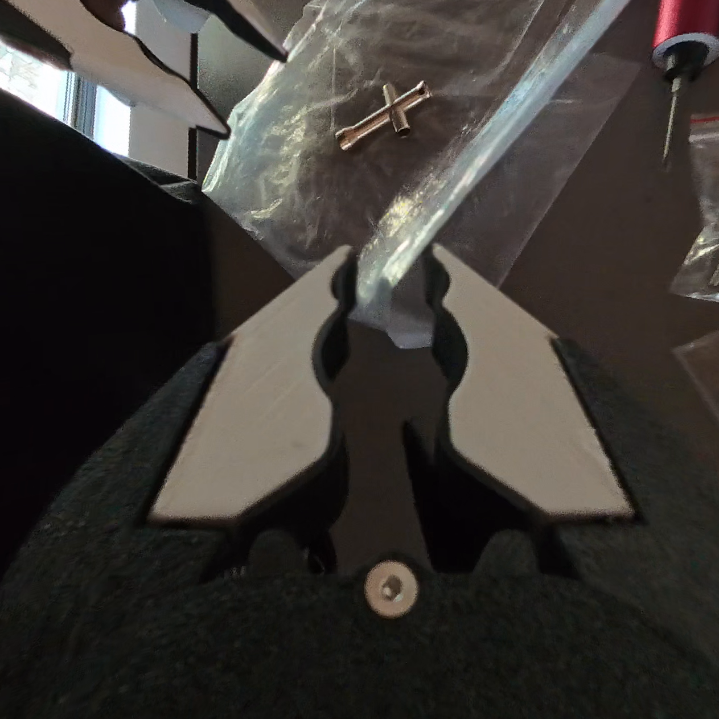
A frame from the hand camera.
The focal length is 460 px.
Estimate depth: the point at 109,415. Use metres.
0.214
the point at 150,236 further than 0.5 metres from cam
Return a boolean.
False
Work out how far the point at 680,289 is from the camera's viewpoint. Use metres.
0.132
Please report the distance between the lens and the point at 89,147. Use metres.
0.243
